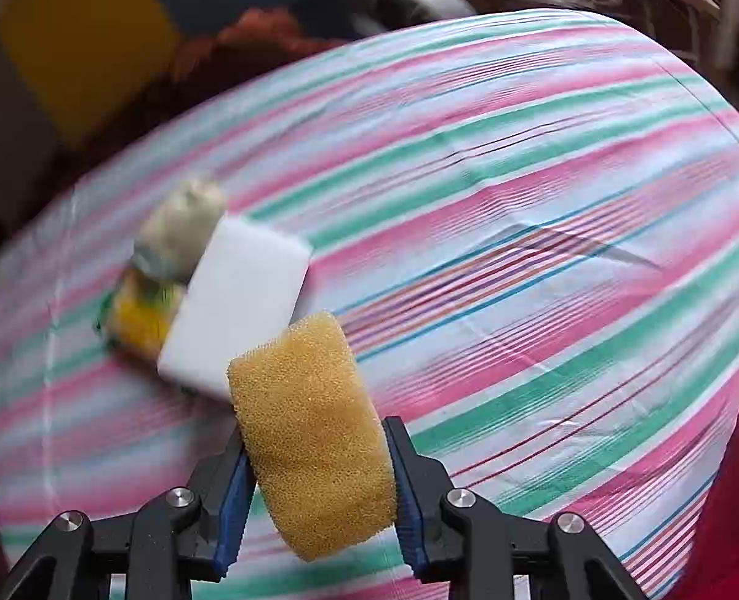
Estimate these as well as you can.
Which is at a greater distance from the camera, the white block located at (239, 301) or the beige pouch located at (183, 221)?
beige pouch
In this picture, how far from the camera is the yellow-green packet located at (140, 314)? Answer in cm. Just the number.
20.2
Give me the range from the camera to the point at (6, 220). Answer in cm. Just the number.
69.3
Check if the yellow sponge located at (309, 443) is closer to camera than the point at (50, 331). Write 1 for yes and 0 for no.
1
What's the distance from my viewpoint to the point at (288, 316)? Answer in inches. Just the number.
7.5
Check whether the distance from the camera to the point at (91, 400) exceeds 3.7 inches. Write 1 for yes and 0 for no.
1
